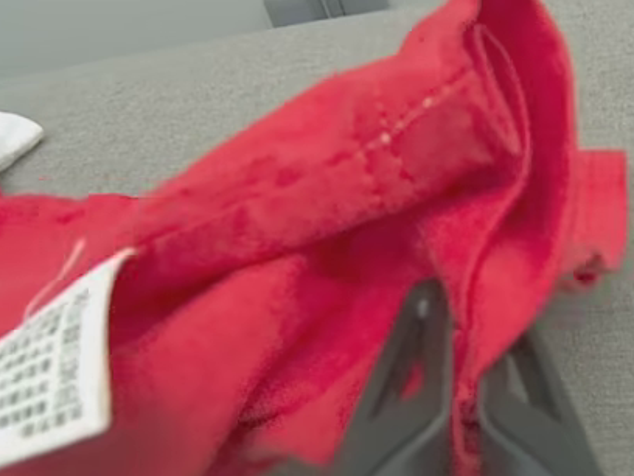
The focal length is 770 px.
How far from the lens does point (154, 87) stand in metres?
0.41

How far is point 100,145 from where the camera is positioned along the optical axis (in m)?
0.38

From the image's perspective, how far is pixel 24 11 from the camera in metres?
0.75

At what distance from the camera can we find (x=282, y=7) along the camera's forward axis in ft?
2.32

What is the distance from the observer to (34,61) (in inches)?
31.24

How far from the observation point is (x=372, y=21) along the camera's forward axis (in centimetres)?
40.5

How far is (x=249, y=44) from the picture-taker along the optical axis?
0.41 m

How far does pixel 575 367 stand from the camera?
225 mm

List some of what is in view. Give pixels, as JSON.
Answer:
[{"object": "hem", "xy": [459, 305]}]
